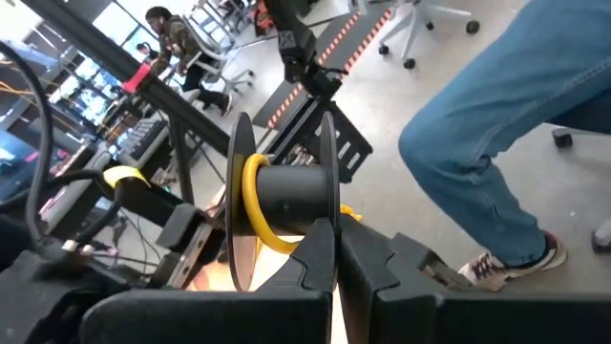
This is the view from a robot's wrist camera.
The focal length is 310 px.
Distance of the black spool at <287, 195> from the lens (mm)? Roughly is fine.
120

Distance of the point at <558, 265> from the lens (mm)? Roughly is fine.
853

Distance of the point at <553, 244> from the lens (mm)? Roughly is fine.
842

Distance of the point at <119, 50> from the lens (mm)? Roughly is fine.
501

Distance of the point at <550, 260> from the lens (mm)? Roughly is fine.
836

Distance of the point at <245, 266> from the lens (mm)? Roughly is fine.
119

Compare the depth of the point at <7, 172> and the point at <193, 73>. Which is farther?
point at <193, 73>

